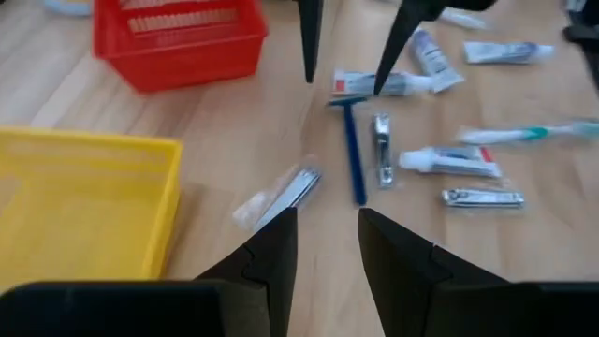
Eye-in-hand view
Which side, left or right, should the arm veer to avoid clipping the toothpaste tube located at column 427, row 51?
[a] left [b] right
[a]
Imagine arms parked at each side of the frame. Which arm, left or right, would need to stretch less to reach the toothpaste tube?
[a] left [b] right
[b]
